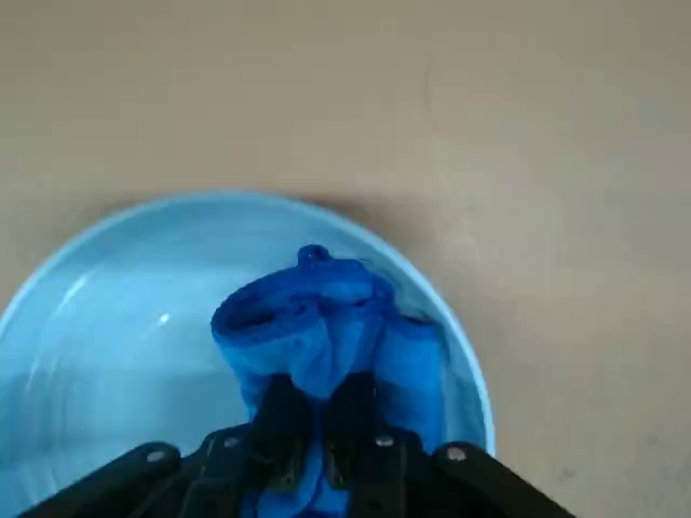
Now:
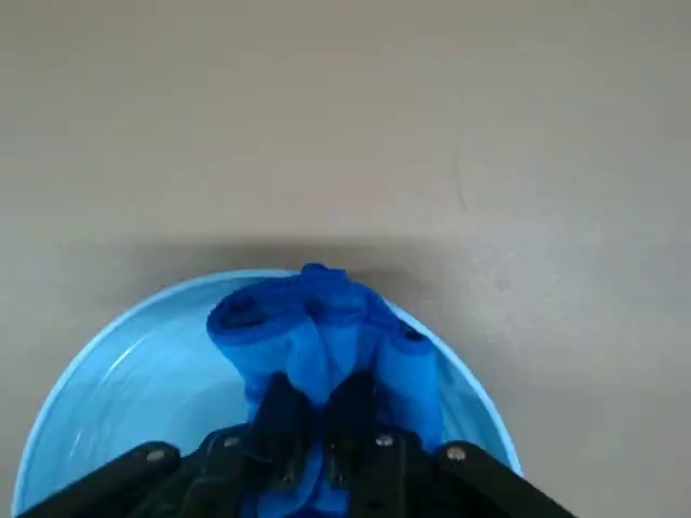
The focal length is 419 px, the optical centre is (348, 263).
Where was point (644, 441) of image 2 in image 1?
[602, 360]
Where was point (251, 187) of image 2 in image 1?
[206, 106]
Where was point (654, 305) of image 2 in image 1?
[620, 228]
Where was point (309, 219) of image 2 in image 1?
[271, 142]
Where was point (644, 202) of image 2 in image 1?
[615, 122]
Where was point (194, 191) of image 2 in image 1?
[144, 111]
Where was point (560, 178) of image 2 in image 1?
[533, 97]
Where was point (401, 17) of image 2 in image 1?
out of view
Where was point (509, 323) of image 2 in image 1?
[477, 248]
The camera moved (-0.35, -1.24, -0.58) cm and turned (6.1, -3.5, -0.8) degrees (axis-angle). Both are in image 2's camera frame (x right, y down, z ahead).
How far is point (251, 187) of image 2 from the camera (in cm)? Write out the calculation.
Match in image 1: (206, 106)
Lens distortion: small
Without the rotation = (206, 106) rotated by (-6.1, 3.5, 0.8) degrees = (240, 156)
Parallax in y = 156 - 187 = -31 px
Pixels from centre = 156 - 263 = -107 px
Depth = (focal length · move down - pixels from centre · move ahead) / parallax = (419 · (-1.24) - (-107) · (-0.58)) / (-31) = (-519.56 - 62.06) / (-31) = -581.62 / (-31) = 18.8 cm
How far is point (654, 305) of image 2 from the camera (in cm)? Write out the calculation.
Match in image 1: (620, 228)
Lens distortion: small
Without the rotation = (620, 228) rotated by (-6.1, 3.5, 0.8) degrees = (657, 276)
Parallax in y = 276 - 305 = -29 px
Pixels from centre = 276 - 263 = 13 px
Depth = (focal length · move down - pixels from centre · move ahead) / parallax = (419 · (-1.24) - 13 · (-0.58)) / (-29) = (-519.56 - (-7.54)) / (-29) = -512.02 / (-29) = 17.7 cm
